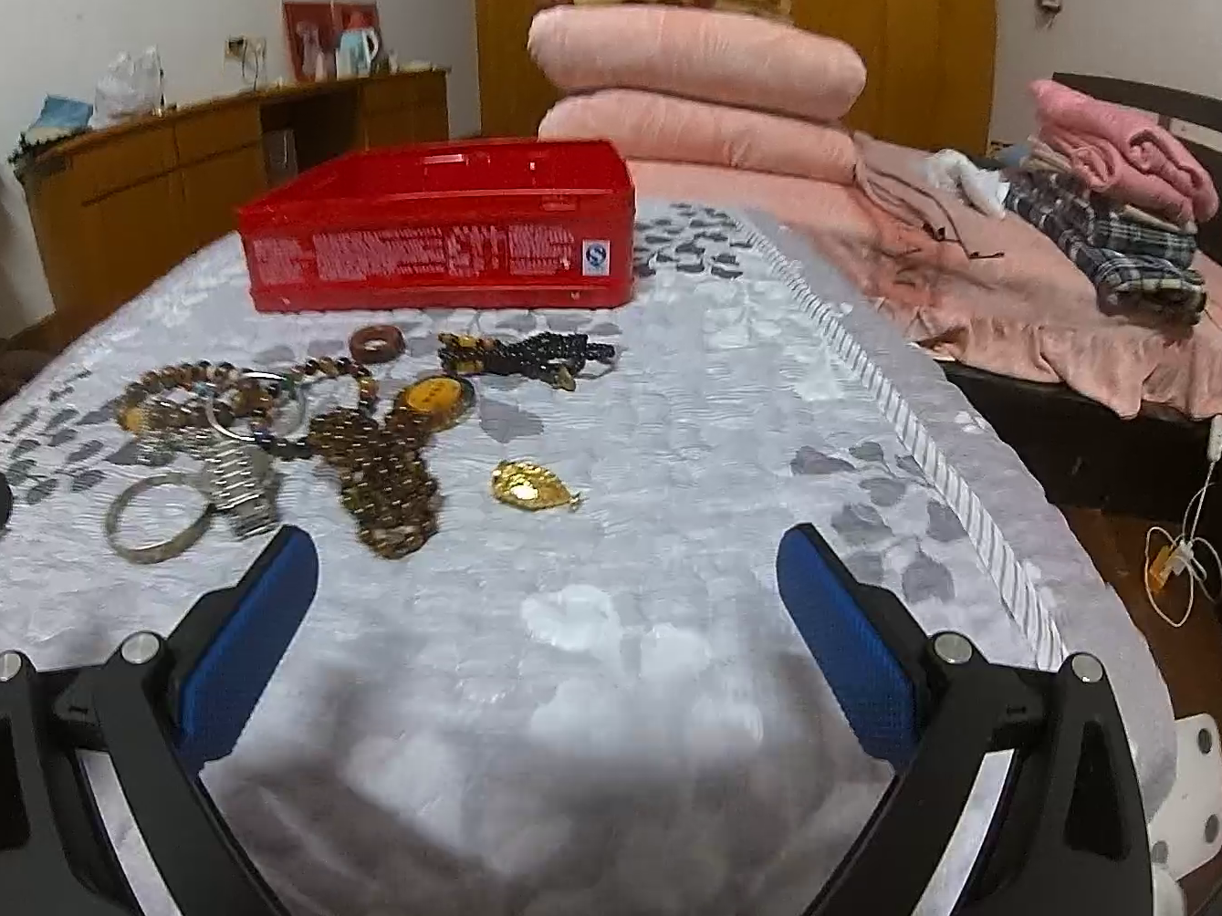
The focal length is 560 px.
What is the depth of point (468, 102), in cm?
375.3
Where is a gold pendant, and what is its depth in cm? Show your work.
Position in the image: (523, 485)
Opposite edges: (492, 474), (579, 503)
Size in pixels = √((579 − 492)² + (503 − 474)²) = 92 px
True size ≈ 3.1 cm
Depth = focal length × true size ÷ size in pixels = 560 × 3.1 ÷ 92 = 18.9 cm
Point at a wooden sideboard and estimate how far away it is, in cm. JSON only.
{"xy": [122, 201], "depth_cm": 121.0}
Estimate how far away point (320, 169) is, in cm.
41.8
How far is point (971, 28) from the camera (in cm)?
208.9
